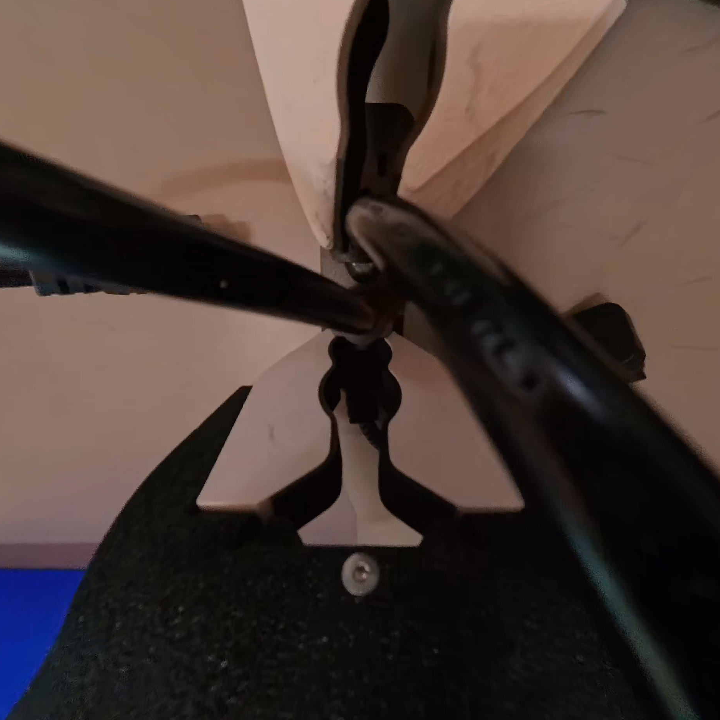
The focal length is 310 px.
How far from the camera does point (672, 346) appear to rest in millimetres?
167

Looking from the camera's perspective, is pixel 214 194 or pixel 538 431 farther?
pixel 214 194

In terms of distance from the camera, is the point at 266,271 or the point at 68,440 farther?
the point at 68,440

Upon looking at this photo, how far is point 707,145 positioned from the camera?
0.141 m

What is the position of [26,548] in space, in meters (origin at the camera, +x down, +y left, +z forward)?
(0.128, 0.226, 0.216)

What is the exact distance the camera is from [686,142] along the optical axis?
14.1 cm

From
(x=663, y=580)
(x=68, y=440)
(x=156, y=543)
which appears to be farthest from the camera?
(x=68, y=440)

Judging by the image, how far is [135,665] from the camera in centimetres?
4.1

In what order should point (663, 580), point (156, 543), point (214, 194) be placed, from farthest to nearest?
point (214, 194) > point (156, 543) > point (663, 580)

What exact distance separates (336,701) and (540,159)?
19.3 cm

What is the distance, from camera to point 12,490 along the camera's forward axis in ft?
0.666

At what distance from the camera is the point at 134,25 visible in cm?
13.6

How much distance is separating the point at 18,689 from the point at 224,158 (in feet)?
0.871

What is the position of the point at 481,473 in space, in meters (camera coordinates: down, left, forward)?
(0.025, -0.027, 0.069)

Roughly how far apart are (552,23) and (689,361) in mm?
198

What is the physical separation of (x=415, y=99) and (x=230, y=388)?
0.172m

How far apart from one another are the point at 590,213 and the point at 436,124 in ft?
0.453

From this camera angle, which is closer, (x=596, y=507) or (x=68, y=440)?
(x=596, y=507)

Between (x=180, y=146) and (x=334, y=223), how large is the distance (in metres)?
0.130

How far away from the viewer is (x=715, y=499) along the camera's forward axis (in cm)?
2.7

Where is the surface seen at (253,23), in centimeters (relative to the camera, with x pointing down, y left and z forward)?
(-6.0, 1.9, 5.6)

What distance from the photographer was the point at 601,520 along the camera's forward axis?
0.029 metres

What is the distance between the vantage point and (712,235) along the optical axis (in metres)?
0.151
